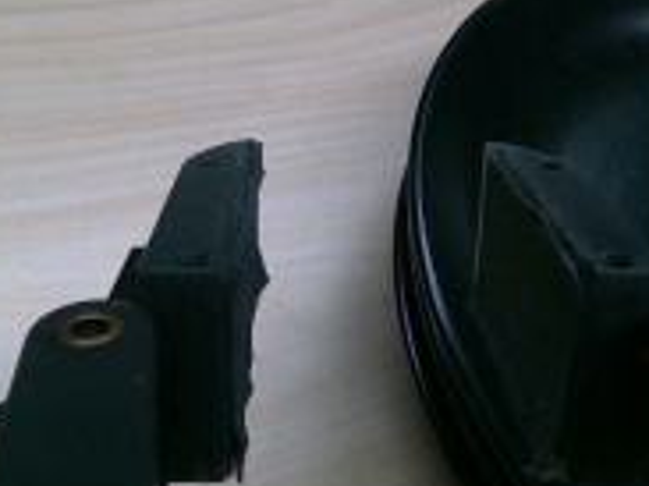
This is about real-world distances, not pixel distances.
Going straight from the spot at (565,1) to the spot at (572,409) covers 0.17 m.
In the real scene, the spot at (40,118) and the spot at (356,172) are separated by 0.09 m, point to point.
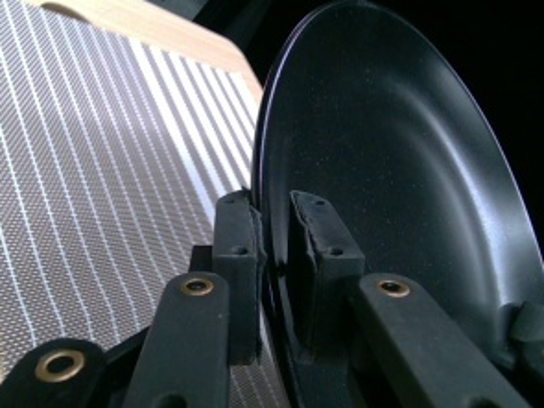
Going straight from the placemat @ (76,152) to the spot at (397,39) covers 0.19 m.
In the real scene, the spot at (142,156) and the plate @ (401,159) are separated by 0.17 m, point to point.
